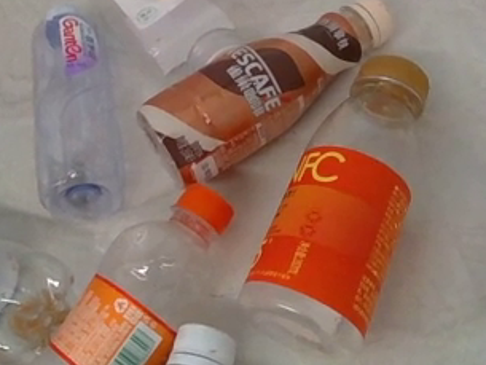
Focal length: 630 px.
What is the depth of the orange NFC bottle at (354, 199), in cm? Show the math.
Real span ~ 5.5 cm
Opposite edges: (291, 177), (404, 217)
Span in the image = sqrt((404 - 291)**2 + (217 - 177)**2) = 120 px
Depth = focal length * real span / span in the image = 630 * 5.5 / 120 = 28.9 cm
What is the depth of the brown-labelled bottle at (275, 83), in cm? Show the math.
Real span ~ 5.2 cm
Opposite edges: (245, 45), (300, 115)
Span in the image = sqrt((300 - 245)**2 + (115 - 45)**2) = 89 px
Depth = focal length * real span / span in the image = 630 * 5.2 / 89 = 36.8 cm
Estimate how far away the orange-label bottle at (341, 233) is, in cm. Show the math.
Real span ~ 5.4 cm
Opposite edges: (279, 205), (390, 255)
Span in the image = sqrt((390 - 279)**2 + (255 - 205)**2) = 122 px
Depth = focal length * real span / span in the image = 630 * 5.4 / 122 = 27.9 cm
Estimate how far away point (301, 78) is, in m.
0.360
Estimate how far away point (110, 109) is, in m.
0.426
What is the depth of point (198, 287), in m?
0.321
